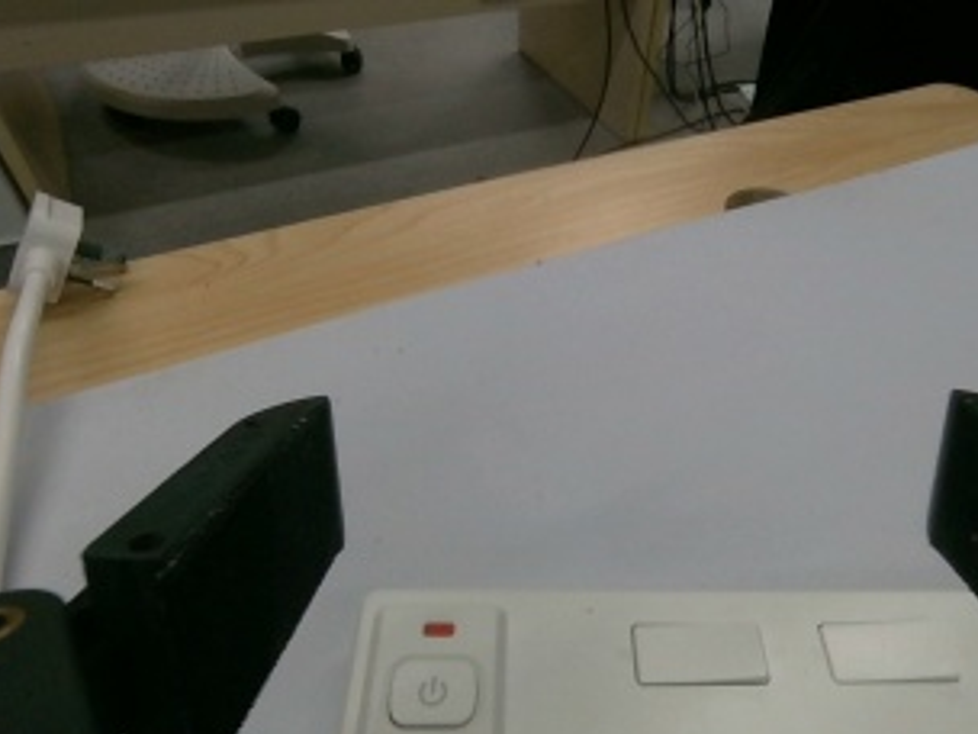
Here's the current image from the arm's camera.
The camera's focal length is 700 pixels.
Prompt: What width must the gripper clear to close on the power button?
Response: Looks like 1.8 cm.

Prompt: Looking at this photo, what's the depth of the power button?
Response: 14.5 cm from the camera.

Prompt: Estimate the distance between the camera and the power strip.
Response: Its depth is about 15.0 cm.

